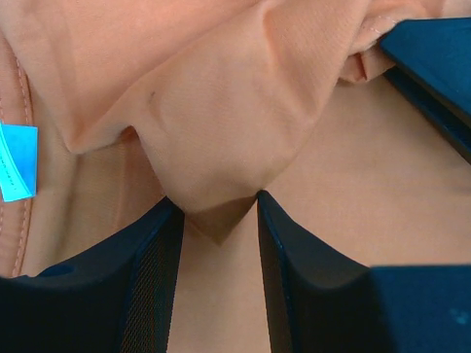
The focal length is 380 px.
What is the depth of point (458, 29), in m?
0.13
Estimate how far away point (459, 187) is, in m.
0.20
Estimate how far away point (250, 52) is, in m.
0.13
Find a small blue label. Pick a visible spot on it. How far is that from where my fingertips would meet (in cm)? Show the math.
Where the fingertips would meet: pixel (219, 194), depth ≈ 14.9 cm
Small blue label: pixel (13, 159), depth ≈ 12.7 cm
Ahead = object depth − fingertip depth = 12.7 − 14.9 = -2.2 cm
Right of the fingertips ≈ -6.9 cm
Down from the fingertips ≈ -1.4 cm
Straight-line distance = √(ahead² + right² + down²) = √((-2.2)² + (-6.9)² + (-1.4)²) = 7.4 cm
